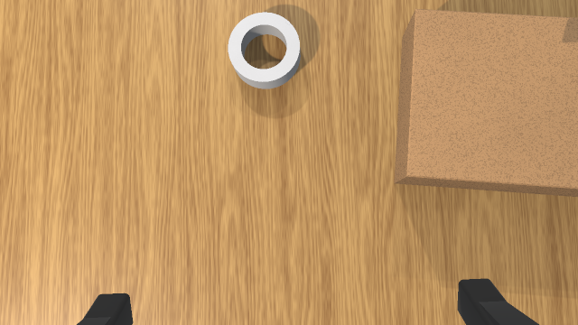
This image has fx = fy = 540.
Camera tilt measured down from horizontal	83 deg
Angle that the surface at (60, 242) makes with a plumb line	90 deg
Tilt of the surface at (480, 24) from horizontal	0 deg
